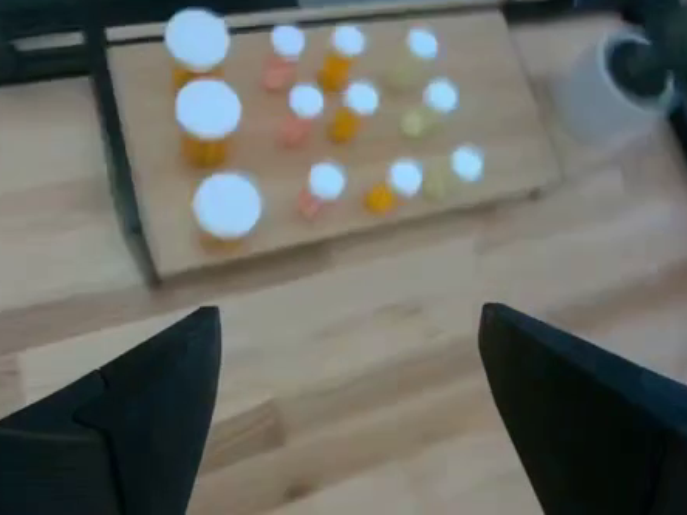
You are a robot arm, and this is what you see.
After the orange bottle near (x=348, y=42) and the round white cap near (x=208, y=102) trade places, the round white cap near (x=208, y=102) ends up on which side of where it started in the image, right or left?
=> Right.
If this photo were mirrored horizontally, would the round white cap near (x=208, y=102) appear to the right or left of the orange bottle near (x=348, y=42)?
=> Right.
